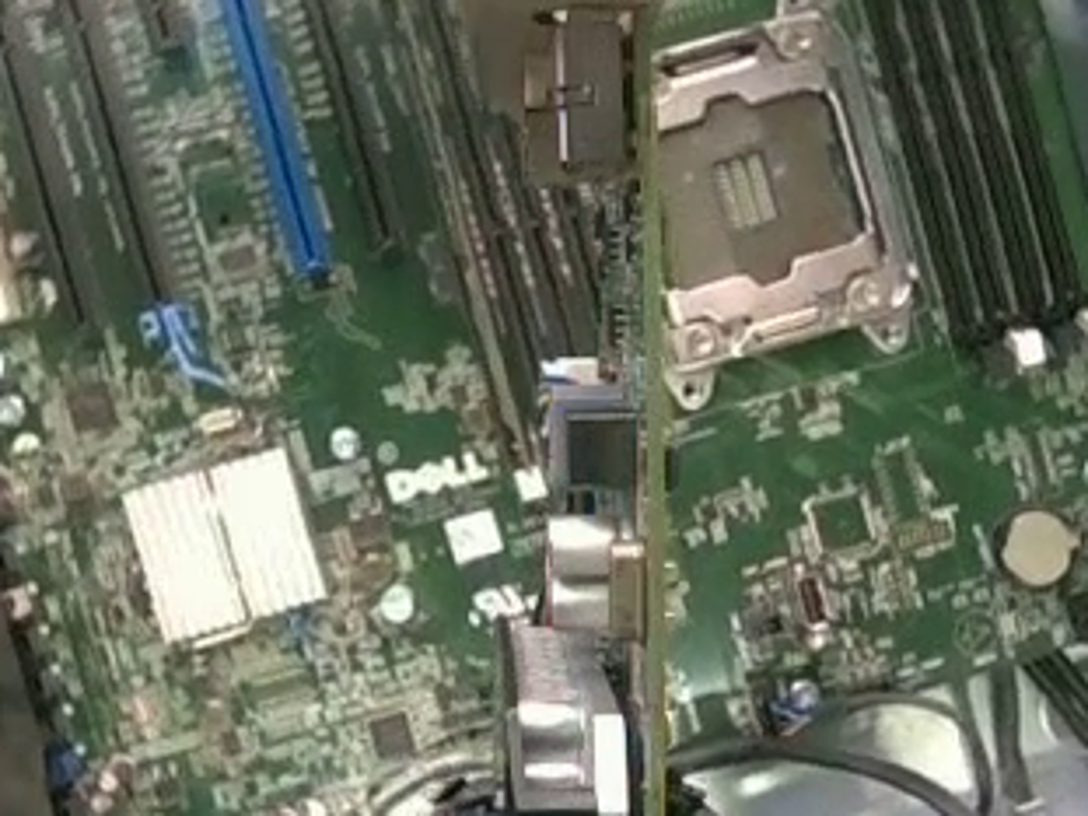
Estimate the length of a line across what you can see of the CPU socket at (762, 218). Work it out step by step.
Real span ≈ 8.4 cm
Edges: (708, 35), (799, 340)
Span in the image = √((799 − 708)² + (340 − 35)²) = 318 px
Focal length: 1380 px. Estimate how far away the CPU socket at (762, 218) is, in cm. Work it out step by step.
Distance from the camera = focal length × real span ÷ span in the image = 1380 × 8.4 ÷ 318 = 36.5 cm
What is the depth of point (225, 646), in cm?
36.5
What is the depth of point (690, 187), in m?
0.366
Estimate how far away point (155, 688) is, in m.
0.365
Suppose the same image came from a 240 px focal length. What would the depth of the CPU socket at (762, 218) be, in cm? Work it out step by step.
Distance from the camera = focal length × real span ÷ span in the image = 240 × 8.4 ÷ 318 = 6.3 cm
